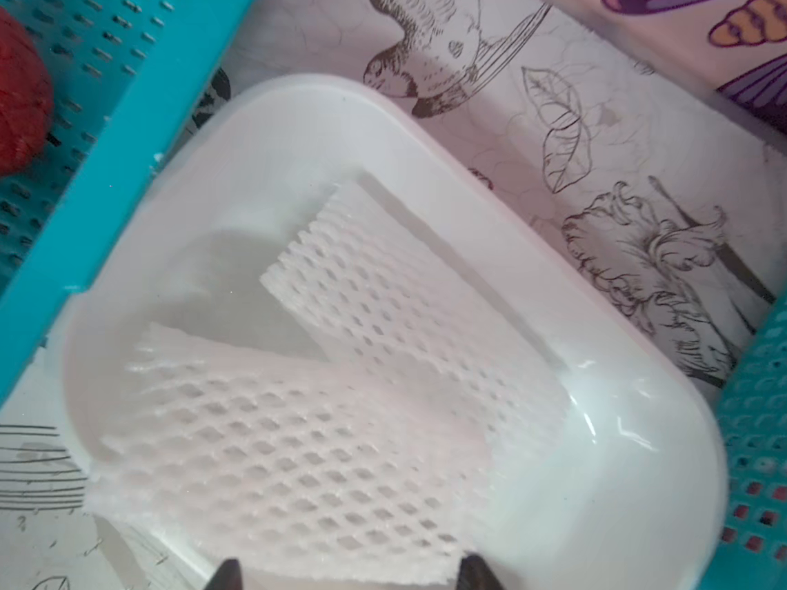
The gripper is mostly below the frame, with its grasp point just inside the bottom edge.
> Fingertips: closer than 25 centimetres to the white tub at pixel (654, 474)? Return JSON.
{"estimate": true}
